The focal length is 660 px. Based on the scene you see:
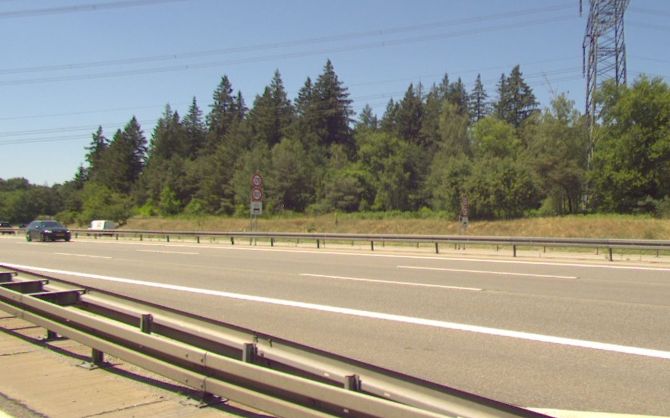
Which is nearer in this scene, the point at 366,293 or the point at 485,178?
the point at 366,293

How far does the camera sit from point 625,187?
62.3 metres

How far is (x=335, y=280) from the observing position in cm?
1620

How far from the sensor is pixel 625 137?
209 ft

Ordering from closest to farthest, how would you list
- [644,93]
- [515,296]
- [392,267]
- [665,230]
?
[515,296] < [392,267] < [665,230] < [644,93]

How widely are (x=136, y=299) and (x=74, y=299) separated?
4.33 metres

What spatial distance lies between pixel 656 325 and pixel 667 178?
60.7 metres

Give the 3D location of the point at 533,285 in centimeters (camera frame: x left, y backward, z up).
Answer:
(-435, -1409, -162)

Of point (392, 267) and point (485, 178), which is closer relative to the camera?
point (392, 267)

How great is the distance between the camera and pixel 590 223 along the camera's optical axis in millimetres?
56309

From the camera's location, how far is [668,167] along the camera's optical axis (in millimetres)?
64988

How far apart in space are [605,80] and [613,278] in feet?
198

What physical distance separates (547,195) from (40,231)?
4622 centimetres

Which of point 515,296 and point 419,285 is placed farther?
point 419,285

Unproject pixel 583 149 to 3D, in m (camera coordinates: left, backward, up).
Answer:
(-27.19, -70.11, 6.27)

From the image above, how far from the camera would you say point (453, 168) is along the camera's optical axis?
70857 millimetres

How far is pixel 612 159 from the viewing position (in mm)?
63629

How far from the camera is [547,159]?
66865 millimetres

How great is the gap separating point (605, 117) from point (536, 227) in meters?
17.5

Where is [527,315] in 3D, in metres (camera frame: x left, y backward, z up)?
(-2.95, -9.85, -1.57)

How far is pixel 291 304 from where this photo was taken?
11.7 metres

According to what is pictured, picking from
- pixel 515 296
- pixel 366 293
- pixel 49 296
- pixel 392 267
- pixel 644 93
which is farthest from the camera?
pixel 644 93

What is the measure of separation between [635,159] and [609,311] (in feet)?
199
